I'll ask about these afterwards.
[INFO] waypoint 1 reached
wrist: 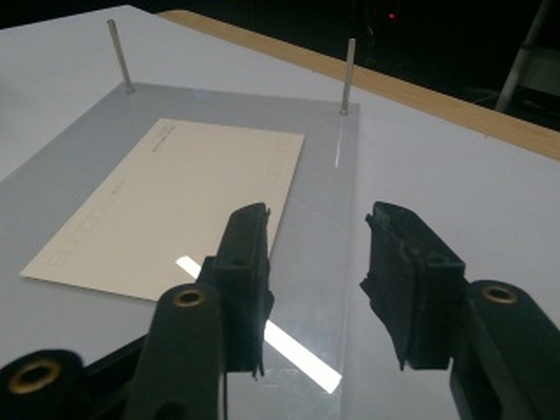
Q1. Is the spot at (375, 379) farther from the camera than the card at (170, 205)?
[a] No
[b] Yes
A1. a

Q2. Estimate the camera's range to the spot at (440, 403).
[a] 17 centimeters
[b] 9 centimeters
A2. a

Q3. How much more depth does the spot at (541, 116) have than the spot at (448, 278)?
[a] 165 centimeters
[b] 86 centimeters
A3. a

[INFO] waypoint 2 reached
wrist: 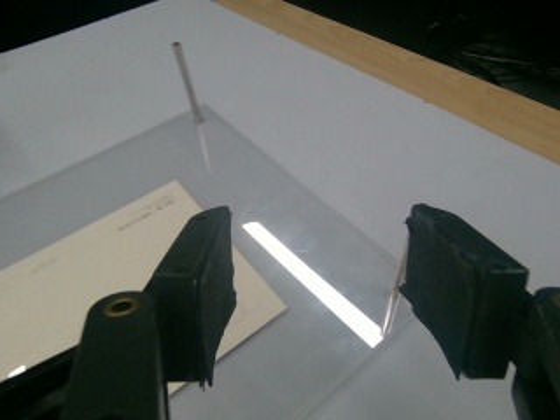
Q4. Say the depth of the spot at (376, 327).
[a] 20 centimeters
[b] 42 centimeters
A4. a

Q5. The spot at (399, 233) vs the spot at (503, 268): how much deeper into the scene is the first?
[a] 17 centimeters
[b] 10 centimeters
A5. a

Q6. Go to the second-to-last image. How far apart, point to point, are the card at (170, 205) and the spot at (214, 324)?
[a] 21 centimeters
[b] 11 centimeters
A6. a

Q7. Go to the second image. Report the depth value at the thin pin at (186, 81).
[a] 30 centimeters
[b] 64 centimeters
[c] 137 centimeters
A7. a

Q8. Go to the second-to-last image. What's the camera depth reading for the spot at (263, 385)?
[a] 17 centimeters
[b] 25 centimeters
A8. a

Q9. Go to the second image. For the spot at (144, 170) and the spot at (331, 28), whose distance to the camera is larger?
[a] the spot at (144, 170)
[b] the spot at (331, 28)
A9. b

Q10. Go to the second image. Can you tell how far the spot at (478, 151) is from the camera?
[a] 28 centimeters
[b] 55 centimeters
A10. a

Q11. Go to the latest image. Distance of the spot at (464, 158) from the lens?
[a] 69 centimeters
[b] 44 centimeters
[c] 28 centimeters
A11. c

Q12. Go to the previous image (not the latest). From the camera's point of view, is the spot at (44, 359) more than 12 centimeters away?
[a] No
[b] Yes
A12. a

